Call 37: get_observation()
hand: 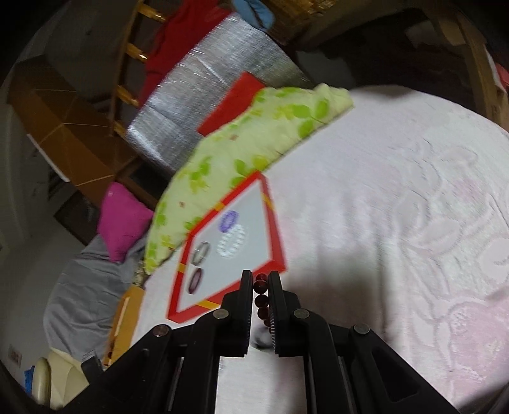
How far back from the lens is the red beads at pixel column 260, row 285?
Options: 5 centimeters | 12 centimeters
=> 12 centimeters
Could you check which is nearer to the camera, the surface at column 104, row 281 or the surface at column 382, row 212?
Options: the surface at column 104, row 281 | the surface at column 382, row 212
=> the surface at column 382, row 212
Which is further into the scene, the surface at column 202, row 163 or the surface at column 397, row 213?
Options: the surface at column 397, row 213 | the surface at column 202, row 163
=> the surface at column 202, row 163
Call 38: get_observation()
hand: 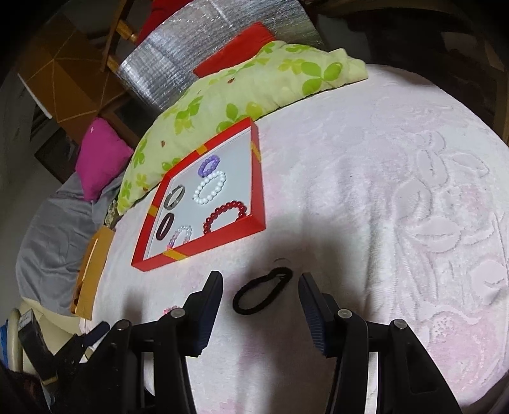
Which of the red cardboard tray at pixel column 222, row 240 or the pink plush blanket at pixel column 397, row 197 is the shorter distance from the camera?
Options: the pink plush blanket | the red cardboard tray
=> the pink plush blanket
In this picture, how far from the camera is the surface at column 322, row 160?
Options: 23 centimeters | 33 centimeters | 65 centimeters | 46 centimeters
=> 23 centimeters
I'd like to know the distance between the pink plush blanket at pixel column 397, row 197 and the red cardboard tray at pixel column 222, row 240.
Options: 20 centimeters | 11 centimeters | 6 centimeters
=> 20 centimeters
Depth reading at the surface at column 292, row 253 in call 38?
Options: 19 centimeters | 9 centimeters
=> 19 centimeters
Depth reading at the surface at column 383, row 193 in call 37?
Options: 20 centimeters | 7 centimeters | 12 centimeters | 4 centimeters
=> 20 centimeters
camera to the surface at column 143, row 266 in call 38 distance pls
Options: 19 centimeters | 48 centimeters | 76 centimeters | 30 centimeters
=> 30 centimeters
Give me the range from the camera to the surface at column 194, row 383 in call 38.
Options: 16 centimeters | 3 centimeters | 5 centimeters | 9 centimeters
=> 16 centimeters
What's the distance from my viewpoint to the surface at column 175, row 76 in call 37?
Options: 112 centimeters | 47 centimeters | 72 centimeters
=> 72 centimeters
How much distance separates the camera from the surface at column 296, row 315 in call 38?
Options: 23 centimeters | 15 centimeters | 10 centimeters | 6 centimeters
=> 15 centimeters
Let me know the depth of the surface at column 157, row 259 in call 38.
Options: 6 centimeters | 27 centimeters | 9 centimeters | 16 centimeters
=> 27 centimeters
